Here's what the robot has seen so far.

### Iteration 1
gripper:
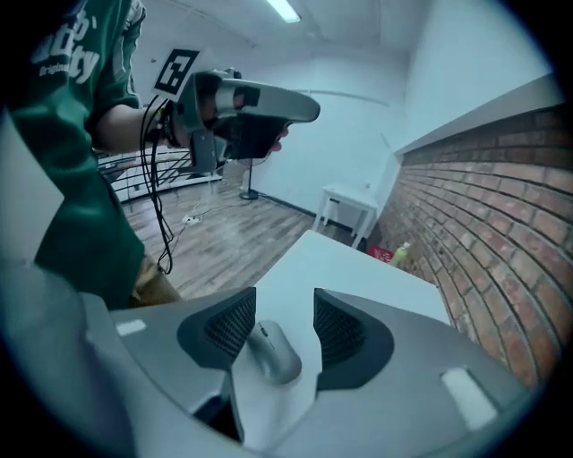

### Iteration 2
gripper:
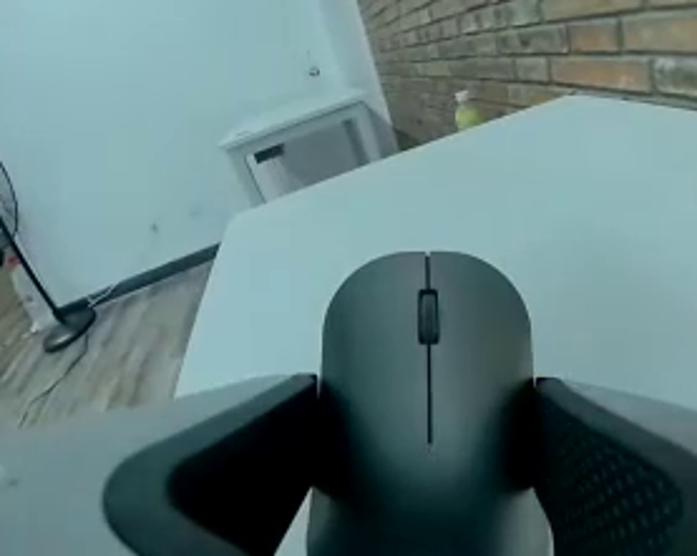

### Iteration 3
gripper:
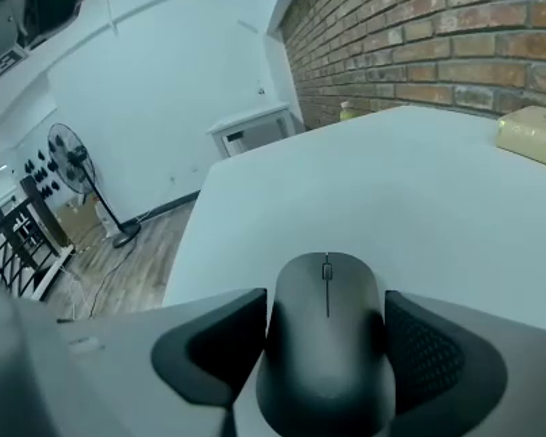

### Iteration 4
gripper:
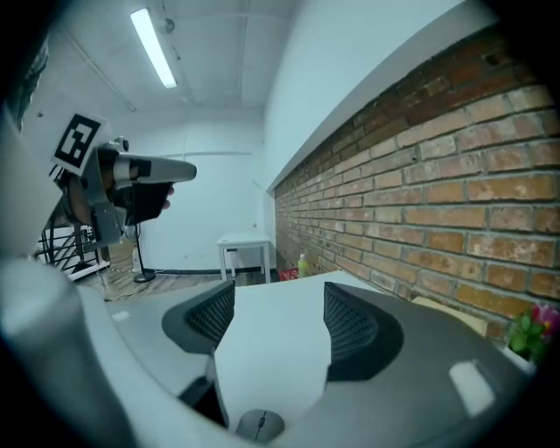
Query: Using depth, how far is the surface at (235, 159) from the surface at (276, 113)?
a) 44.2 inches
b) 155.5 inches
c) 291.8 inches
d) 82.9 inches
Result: a
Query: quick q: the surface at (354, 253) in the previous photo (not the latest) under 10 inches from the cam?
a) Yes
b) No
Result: a
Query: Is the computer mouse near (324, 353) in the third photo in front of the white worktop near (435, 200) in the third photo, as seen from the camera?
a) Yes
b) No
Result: a
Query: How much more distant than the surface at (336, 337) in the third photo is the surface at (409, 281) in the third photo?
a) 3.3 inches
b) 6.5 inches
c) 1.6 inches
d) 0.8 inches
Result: c
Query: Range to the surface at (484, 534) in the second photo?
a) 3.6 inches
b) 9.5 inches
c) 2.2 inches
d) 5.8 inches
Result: a
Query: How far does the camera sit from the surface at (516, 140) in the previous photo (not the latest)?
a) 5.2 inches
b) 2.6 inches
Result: a
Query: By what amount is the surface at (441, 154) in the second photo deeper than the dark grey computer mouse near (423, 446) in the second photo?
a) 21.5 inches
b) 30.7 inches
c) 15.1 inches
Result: c
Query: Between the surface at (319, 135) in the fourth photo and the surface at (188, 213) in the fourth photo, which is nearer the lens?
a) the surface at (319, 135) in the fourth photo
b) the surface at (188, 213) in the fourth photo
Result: a
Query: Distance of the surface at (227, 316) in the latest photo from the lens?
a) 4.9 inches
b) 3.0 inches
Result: b
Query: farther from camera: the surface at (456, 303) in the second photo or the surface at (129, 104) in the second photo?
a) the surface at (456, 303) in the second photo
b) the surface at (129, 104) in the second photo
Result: b
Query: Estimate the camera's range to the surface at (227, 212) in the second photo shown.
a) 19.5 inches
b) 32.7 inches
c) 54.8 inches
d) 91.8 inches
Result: d
